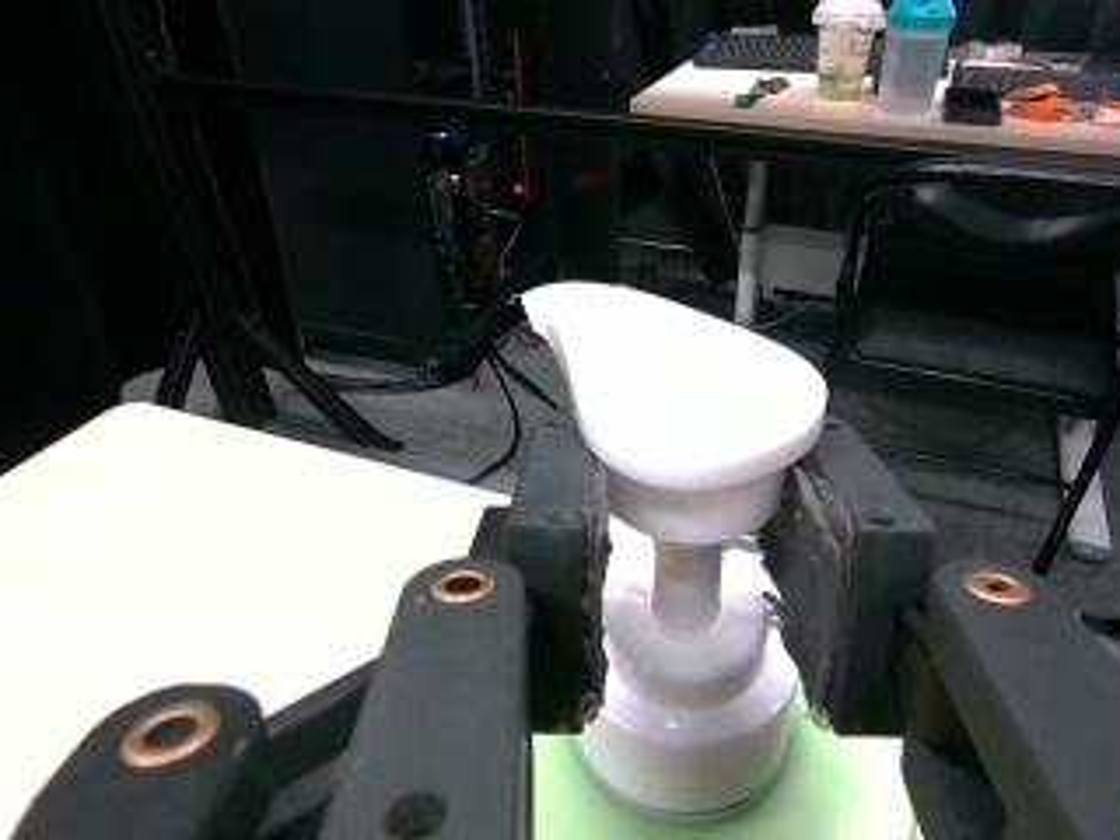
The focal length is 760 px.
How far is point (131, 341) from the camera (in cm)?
160.3
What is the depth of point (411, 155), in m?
1.55
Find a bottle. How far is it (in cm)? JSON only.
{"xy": [925, 40], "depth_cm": 101.3}
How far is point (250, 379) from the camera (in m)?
1.66
